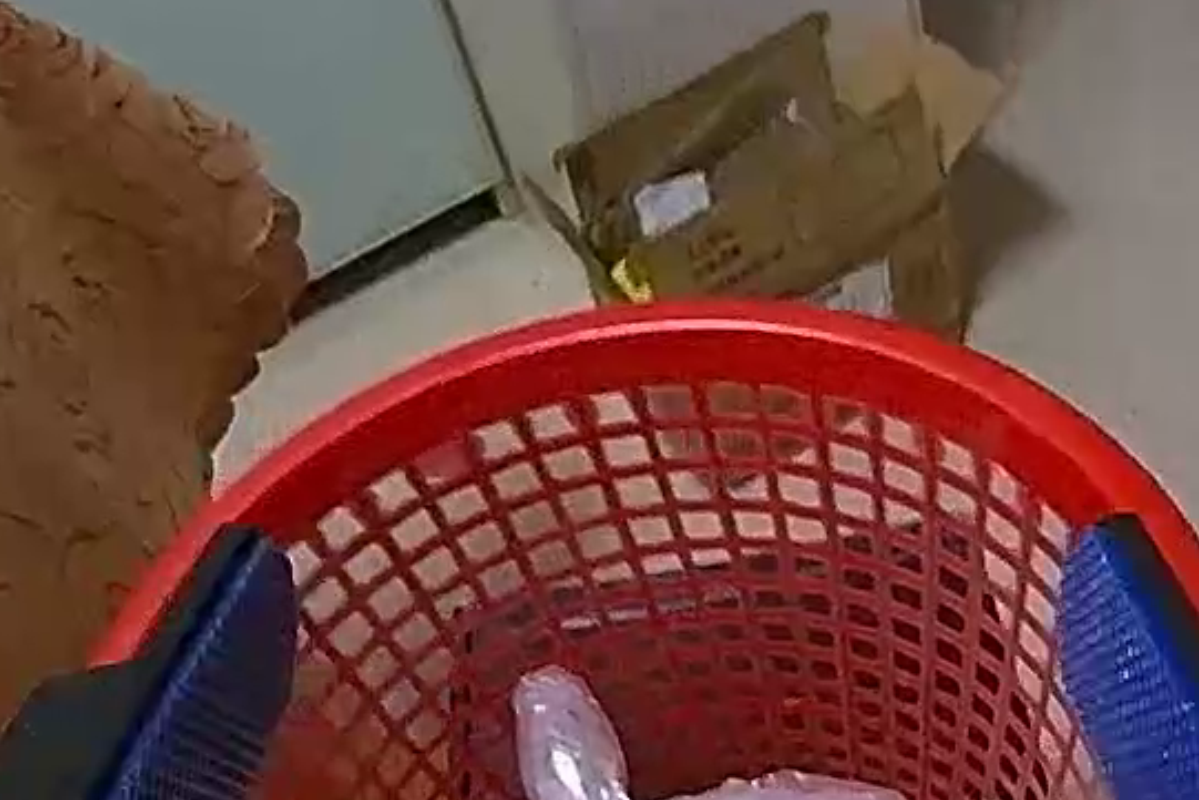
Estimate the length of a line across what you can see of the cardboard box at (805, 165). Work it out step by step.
Real span ≈ 28.3 cm
Edge pixels: (579, 141), (947, 181)
Span in the image = sqrt((947 - 579)^2 + (181 - 141)^2) = 370 px
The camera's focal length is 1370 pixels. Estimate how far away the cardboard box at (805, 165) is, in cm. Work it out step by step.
Distance = focal length * real span / span in the image = 1370 * 28.3 / 370 = 104.8 cm
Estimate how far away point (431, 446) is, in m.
0.28
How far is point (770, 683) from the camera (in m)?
0.31
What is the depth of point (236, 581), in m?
0.11
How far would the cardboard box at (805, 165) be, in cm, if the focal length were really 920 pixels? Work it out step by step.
Distance = focal length * real span / span in the image = 920 * 28.3 / 370 = 70.4 cm
